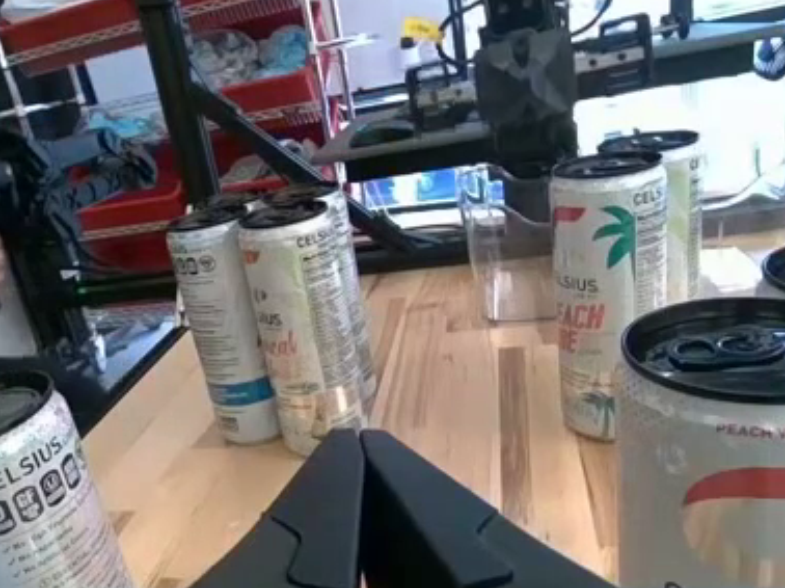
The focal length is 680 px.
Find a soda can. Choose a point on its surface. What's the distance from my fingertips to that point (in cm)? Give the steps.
Where the fingertips would meet: pixel (366, 456), depth ≈ 10.9 cm
Soda can: pixel (285, 235), depth ≈ 37.6 cm
Forward = object depth − fingertip depth = 37.6 − 10.9 = 26.7 cm
Right of the fingertips ≈ -1.9 cm
Down from the fingertips ≈ -7.8 cm
Distance = √(forward² + right² + down²) = √(26.7² + (-1.9)² + (-7.8)²) = 27.9 cm
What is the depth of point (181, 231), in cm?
41.4
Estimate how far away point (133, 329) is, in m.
0.784
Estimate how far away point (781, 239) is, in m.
0.621
